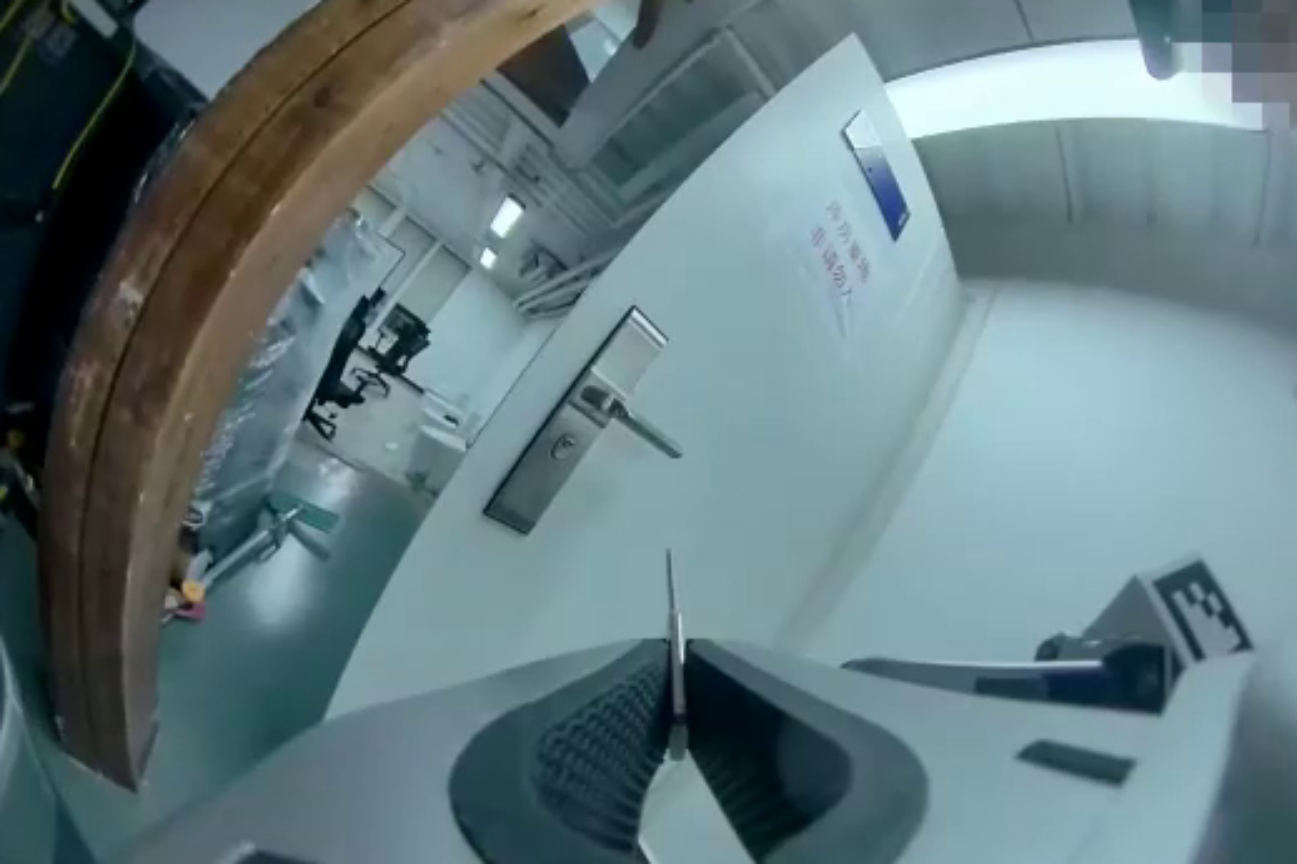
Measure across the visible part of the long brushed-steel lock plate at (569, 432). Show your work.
Real size ≈ 33.4 cm
Edges: (504, 521), (650, 321)
Size in pixels = √((650 - 504)² + (521 - 321)²) = 248 px
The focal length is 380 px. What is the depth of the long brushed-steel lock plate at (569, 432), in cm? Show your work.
Distance from the camera = focal length × real size / size in pixels = 380 × 33.4 / 248 = 51.2 cm
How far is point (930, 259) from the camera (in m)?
0.827
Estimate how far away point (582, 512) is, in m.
0.530
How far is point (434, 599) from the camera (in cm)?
45.0
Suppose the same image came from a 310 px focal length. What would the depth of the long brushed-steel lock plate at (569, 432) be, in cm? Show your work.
Distance from the camera = focal length × real size / size in pixels = 310 × 33.4 / 248 = 41.8 cm
